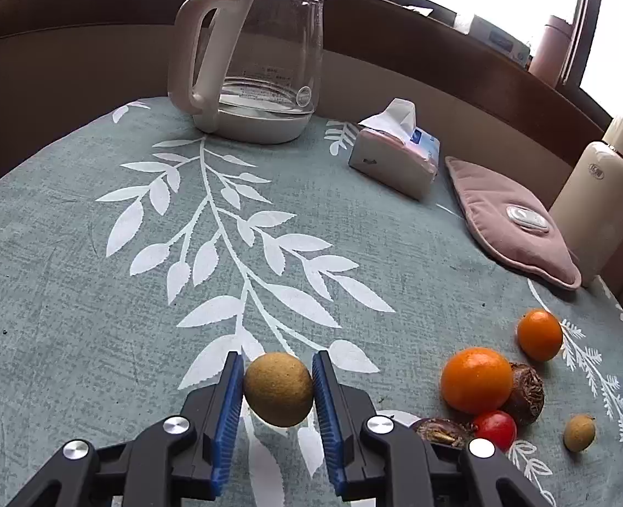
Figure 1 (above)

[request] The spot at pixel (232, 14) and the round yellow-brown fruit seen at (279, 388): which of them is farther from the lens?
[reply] the spot at pixel (232, 14)
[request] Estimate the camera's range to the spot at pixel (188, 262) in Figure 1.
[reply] around 7.3 inches
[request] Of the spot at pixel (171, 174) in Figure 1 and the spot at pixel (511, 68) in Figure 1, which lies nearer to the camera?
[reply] the spot at pixel (171, 174) in Figure 1
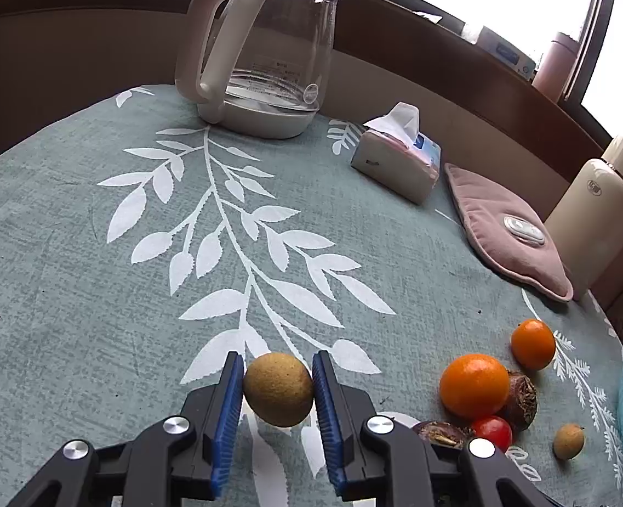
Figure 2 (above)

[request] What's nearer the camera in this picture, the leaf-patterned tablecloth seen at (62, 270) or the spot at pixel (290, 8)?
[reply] the leaf-patterned tablecloth seen at (62, 270)
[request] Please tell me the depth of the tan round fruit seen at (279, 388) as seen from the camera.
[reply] around 4.2 inches
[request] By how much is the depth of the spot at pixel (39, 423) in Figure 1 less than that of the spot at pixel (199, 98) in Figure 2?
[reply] 8.1 inches
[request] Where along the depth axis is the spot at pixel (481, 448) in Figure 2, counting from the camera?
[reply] around 2.6 inches
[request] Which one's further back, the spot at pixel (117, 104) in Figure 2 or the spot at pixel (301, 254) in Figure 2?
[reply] the spot at pixel (117, 104) in Figure 2
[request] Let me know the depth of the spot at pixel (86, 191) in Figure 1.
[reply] around 7.8 inches
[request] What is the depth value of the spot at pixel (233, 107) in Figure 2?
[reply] around 12.7 inches
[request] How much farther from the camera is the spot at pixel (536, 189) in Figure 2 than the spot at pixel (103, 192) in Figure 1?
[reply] 14.8 inches
